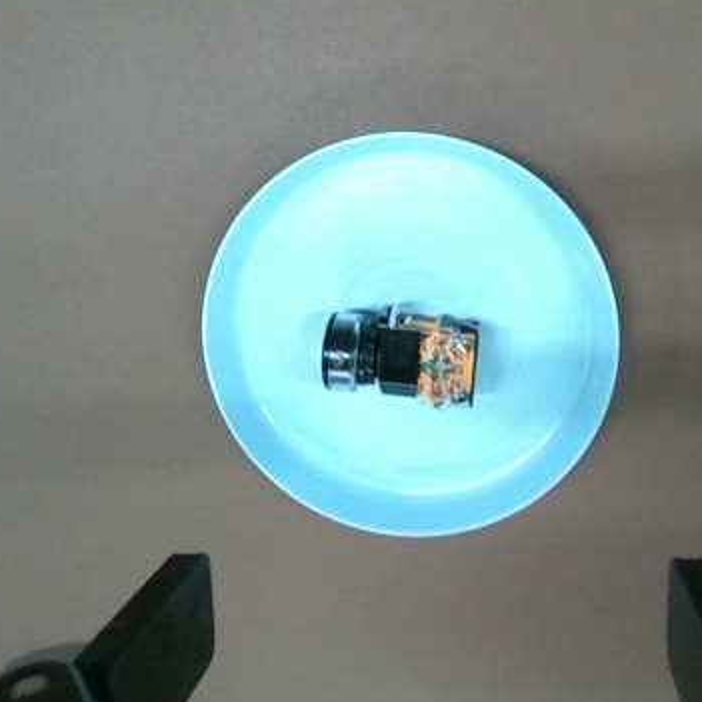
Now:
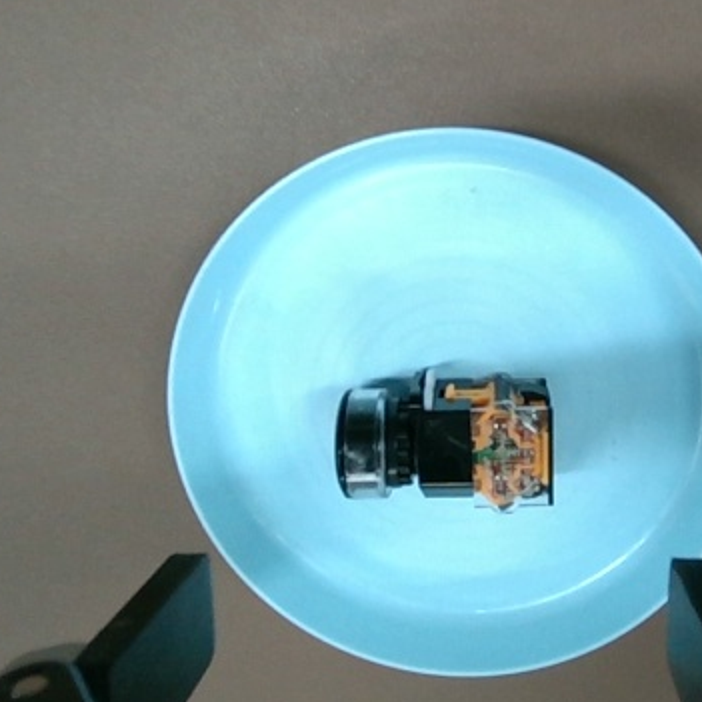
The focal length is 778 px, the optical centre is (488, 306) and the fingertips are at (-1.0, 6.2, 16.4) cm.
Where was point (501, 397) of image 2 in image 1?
[443, 326]
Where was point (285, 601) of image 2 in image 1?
[274, 465]
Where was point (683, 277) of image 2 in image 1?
[582, 262]
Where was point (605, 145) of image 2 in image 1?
[540, 162]
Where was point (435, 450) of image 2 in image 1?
[393, 358]
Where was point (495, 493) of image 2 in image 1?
[432, 394]
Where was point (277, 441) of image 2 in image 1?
[277, 346]
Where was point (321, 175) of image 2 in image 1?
[335, 155]
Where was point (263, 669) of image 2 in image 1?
[250, 525]
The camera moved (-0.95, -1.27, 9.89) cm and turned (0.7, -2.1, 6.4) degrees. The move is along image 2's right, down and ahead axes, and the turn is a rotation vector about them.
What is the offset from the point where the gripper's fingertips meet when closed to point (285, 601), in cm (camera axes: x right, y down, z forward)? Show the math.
Match in image 1: (274, 465)
Lens distortion: small
With the camera's turn undone = (274, 465) rotated by (-0.7, 2.1, -6.4) degrees = (323, 495)
Parallax in y = 495 - 601 = -106 px
Pixels from centre = 495 - 306 = 189 px
Depth = (focal length * move down - pixels from centre * move ahead) / parallax = (778 * (-1.27) - 189 * 9.89) / (-106) = (-988.06 - 1869.21) / (-106) = -2857.27 / (-106) = 27.0 cm
Right of the camera = (x - centre x) * depth / focal length = (285 - 488) * 27.0 / 778 = -7.0 cm
Down from the camera = (y - centre y) * depth / focal length = (601 - 306) * 27.0 / 778 = 10.2 cm
Offset = (right, down, depth) - fingertips = (-7.0, 10.2, 27.0) - (-1.0, 6.2, 16.4) = (-6.0, 4.0, 10.6) cm
Between the fingers? no
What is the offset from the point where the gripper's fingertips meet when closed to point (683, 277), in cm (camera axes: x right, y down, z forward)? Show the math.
Match in image 1: (582, 262)
Lens distortion: small
With the camera's turn undone = (582, 262) rotated by (-0.7, 2.1, -6.4) degrees = (606, 259)
Parallax in x = 606 - 683 = -77 px
Pixels from centre = 606 - 488 = 118 px
Depth = (focal length * move right - pixels from centre * move ahead) / parallax = (778 * (-0.95) - 118 * 9.89) / (-77) = (-739.1 - 1167.02) / (-77) = -1906.12 / (-77) = 24.8 cm
Right of the camera = (x - centre x) * depth / focal length = (683 - 488) * 24.8 / 778 = 6.2 cm
Down from the camera = (y - centre y) * depth / focal length = (277 - 306) * 24.8 / 778 = -0.9 cm
Offset = (right, down, depth) - fingertips = (6.2, -0.9, 24.8) - (-1.0, 6.2, 16.4) = (7.2, -7.1, 8.4) cm
Between the fingers? no
